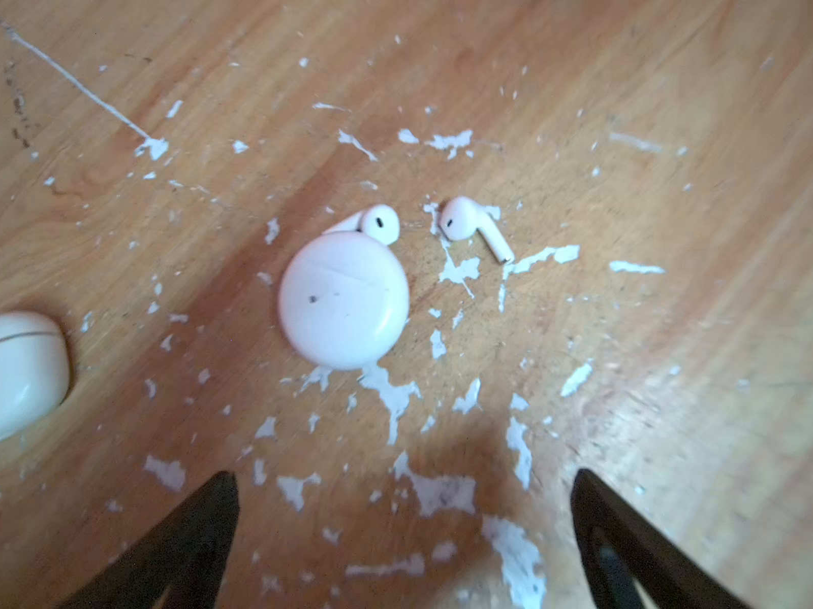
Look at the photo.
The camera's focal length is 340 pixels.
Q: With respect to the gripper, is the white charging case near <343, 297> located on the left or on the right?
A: left
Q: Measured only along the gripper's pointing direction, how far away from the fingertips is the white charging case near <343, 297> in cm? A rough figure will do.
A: around 5 centimeters
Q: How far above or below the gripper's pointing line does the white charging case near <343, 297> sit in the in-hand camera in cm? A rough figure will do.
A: 3 centimeters up
